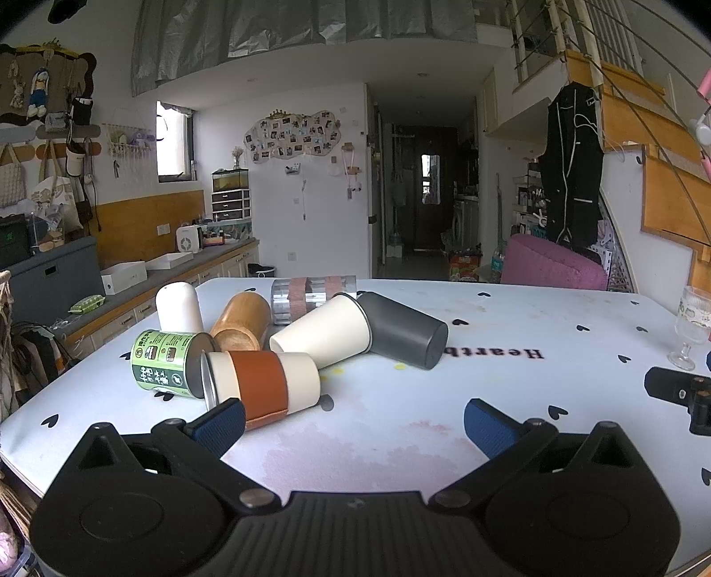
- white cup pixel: (178, 306)
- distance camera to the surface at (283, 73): 202.6 cm
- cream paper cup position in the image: (322, 331)
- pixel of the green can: (167, 362)
